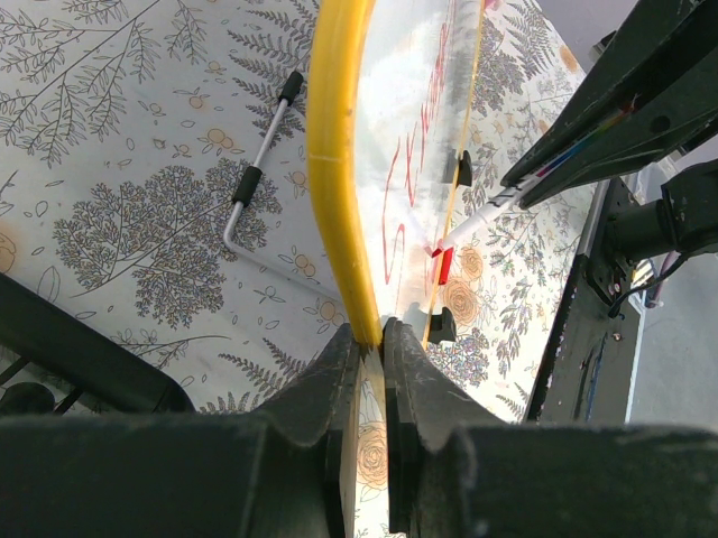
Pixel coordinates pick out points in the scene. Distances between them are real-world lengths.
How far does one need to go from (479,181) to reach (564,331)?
171mm

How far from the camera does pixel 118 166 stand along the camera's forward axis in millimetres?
272

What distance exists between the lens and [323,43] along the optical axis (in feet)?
0.24

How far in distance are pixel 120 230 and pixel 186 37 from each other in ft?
0.47

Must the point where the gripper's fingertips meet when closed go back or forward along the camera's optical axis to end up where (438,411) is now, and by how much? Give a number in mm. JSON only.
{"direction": "back", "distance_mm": 72}

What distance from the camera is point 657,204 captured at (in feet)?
1.72

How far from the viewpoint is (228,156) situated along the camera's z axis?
0.31 metres

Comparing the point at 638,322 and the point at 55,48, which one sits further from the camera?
the point at 638,322

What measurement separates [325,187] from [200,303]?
8.44 inches

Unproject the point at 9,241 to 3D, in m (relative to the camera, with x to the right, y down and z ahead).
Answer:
(-0.163, -0.013, 0.233)

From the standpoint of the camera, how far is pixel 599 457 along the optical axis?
0.102ft

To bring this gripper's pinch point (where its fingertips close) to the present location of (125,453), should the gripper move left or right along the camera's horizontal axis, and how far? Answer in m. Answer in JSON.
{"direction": "left", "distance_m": 0.022}

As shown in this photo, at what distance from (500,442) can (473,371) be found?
0.37 metres

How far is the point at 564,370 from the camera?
0.45 meters

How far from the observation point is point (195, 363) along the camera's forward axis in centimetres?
26.4

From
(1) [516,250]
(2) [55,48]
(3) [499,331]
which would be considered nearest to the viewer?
(2) [55,48]

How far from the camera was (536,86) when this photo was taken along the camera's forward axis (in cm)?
58.2

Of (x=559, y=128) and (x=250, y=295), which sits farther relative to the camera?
(x=250, y=295)

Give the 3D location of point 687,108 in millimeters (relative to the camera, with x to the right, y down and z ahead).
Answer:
(140, -69, 197)

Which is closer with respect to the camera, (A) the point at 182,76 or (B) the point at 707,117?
(B) the point at 707,117

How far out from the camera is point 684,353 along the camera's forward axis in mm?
612

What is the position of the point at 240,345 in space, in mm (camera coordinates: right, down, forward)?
(-68, 44, 281)

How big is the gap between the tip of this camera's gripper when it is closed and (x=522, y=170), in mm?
153

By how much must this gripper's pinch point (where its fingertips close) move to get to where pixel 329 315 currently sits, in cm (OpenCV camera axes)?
(-2.5, 1.0, 17.2)

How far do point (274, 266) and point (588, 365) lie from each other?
347 millimetres

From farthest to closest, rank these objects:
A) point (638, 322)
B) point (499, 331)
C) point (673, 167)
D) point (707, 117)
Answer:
point (673, 167) > point (638, 322) > point (499, 331) > point (707, 117)

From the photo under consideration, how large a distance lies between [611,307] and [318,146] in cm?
53.6
